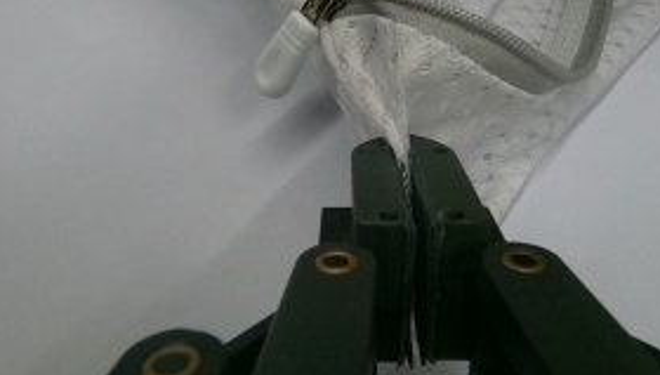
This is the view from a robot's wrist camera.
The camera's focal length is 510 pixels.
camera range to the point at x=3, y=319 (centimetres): 10
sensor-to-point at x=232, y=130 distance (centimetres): 13
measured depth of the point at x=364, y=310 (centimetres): 6
